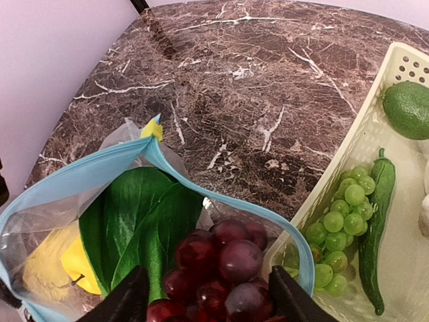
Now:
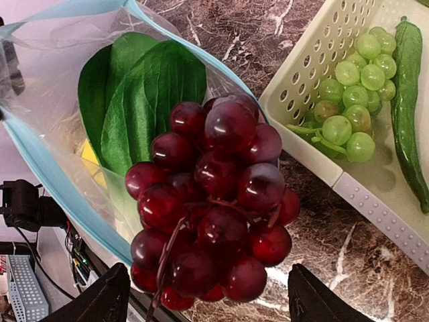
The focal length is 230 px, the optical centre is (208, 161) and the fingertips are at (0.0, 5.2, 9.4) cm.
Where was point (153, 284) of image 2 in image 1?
out of view
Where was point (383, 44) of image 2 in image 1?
[366, 189]
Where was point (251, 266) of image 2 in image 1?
out of view
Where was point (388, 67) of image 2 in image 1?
[366, 212]
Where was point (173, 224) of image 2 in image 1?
out of view
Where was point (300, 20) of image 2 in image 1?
[288, 139]
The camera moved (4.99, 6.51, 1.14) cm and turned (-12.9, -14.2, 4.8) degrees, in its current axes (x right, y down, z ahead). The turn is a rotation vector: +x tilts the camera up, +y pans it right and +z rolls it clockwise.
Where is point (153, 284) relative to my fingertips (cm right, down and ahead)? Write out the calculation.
In image 1: out of view, so can't triangulate
Depth ≈ 9.2 cm
Right of the camera ≈ -2.5 cm
Down from the camera ≈ 5.6 cm
Offset = (right, down, depth) - fingertips = (-2.5, 5.6, 9.2) - (0.0, 5.2, 9.4) = (-2.5, 0.4, -0.2) cm
Is that point where the fingertips would close? maybe
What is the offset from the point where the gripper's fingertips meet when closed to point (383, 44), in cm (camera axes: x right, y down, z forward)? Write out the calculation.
In image 1: (366, 189)
Lens distortion: too large to triangulate
Depth ≈ 12.4 cm
Right of the camera ≈ 13.4 cm
Down from the camera ≈ -8.9 cm
Offset = (right, down, depth) - fingertips = (13.4, -8.9, 12.4) - (0.0, 5.2, 9.4) = (13.4, -14.1, 3.0) cm
Is that point where the fingertips would close? no
